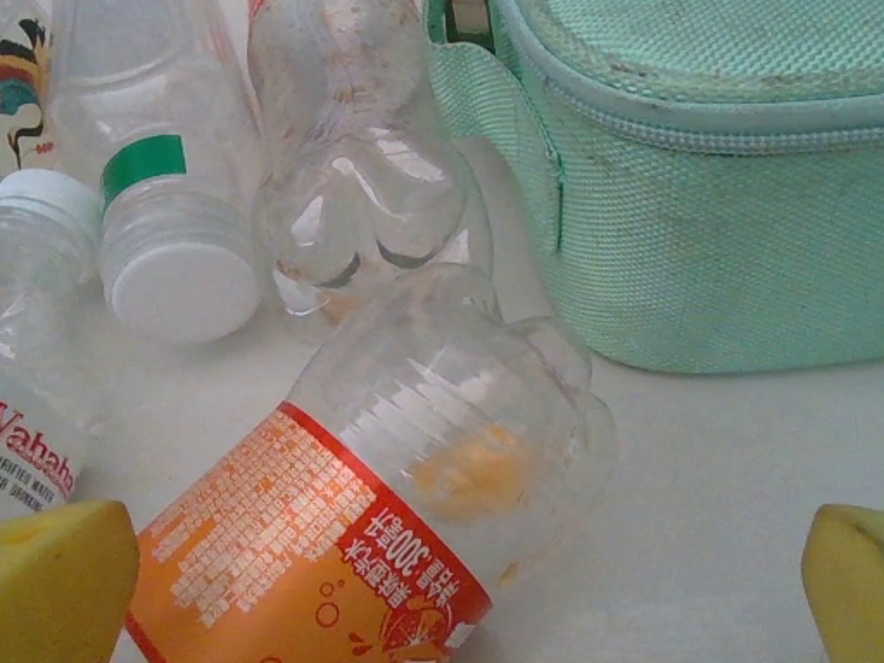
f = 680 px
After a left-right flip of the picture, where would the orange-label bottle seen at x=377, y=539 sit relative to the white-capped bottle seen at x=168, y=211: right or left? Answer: left
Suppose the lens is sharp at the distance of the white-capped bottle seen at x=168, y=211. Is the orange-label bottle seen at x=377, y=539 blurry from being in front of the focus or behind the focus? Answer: in front of the focus
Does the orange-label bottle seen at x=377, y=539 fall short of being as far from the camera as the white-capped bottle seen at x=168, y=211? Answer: yes
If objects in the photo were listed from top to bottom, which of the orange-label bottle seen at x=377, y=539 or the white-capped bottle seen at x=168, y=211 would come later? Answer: the orange-label bottle
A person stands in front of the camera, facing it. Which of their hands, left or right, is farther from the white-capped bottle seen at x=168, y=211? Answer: left
